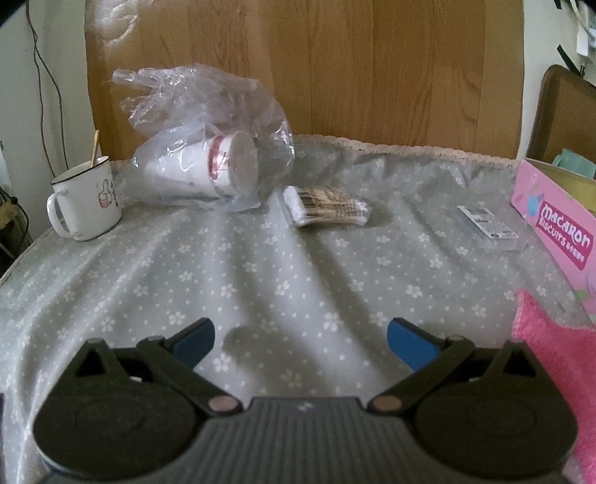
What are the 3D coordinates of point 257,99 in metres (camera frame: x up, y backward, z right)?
(0.193, -0.301, -0.059)

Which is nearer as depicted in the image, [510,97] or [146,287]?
[146,287]

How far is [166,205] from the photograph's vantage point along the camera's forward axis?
0.309 metres

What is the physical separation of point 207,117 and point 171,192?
0.101 m

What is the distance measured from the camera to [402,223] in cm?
25.9

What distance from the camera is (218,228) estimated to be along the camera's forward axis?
0.252 meters

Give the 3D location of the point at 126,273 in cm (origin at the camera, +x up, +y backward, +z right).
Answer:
(-1.5, -19.8, -15.0)

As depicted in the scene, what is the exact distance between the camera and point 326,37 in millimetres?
280

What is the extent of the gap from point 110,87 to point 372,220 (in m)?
0.473

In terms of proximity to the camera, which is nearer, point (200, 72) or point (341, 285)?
point (341, 285)

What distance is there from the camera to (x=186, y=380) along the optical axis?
0.068 m

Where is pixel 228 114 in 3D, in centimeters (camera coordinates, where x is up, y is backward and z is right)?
(17.1, -29.7, -9.4)

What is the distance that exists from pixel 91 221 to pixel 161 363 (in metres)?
0.279

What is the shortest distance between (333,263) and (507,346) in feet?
0.478

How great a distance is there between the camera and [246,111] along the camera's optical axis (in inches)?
11.91

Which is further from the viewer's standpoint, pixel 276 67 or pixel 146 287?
pixel 276 67

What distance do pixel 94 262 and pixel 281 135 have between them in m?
0.255

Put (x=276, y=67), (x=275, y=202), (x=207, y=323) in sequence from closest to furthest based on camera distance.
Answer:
(x=207, y=323)
(x=275, y=202)
(x=276, y=67)

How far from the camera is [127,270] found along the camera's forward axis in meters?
0.204

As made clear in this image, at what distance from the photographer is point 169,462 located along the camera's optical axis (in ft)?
0.122

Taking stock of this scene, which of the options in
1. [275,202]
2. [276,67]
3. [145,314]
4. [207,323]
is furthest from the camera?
[276,67]

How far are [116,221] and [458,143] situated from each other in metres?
0.494

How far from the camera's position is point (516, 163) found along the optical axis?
349 mm
